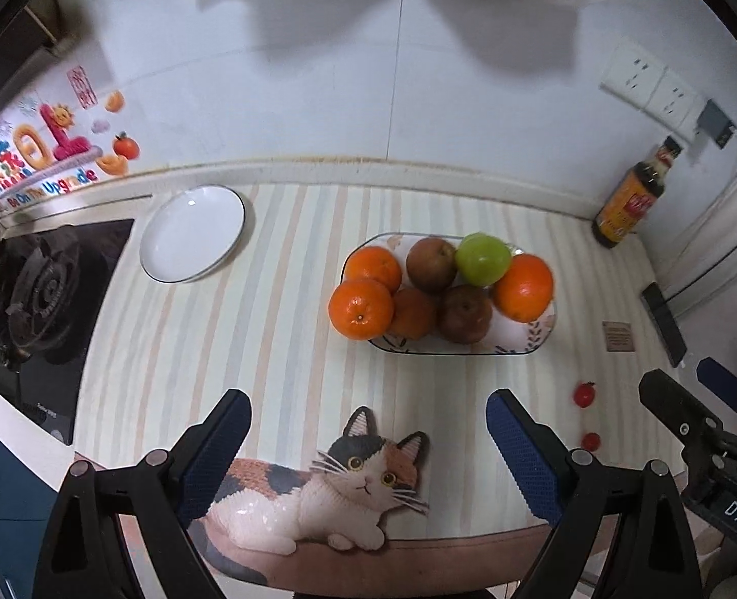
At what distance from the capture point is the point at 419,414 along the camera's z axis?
32.4 cm

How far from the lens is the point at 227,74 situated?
0.947 feet

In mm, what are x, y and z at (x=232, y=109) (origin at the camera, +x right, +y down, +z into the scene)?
(-185, -260, 343)

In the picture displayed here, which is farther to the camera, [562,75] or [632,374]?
[632,374]

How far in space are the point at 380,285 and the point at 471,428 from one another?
0.19 metres

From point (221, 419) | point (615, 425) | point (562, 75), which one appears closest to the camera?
point (221, 419)

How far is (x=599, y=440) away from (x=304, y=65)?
1.919 ft

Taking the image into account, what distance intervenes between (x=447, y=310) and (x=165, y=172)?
505mm

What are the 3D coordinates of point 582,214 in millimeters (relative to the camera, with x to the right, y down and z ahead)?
(391, -157, 459)

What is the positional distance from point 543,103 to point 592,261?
27.3cm

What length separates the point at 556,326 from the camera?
14.70 inches

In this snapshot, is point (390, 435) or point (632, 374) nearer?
point (390, 435)

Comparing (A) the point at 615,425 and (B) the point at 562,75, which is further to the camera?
(A) the point at 615,425

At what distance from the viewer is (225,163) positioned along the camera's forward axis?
1.411ft

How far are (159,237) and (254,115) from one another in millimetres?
232

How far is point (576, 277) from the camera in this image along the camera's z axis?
410 millimetres

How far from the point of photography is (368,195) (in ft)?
1.50

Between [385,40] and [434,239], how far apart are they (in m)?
0.24

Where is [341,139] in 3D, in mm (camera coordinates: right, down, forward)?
(-38, -226, 400)

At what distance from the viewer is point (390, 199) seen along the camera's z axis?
45.6cm

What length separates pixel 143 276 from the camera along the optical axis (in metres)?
0.39

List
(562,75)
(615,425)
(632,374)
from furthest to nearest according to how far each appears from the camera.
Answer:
(632,374)
(615,425)
(562,75)

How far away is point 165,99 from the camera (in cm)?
30.4
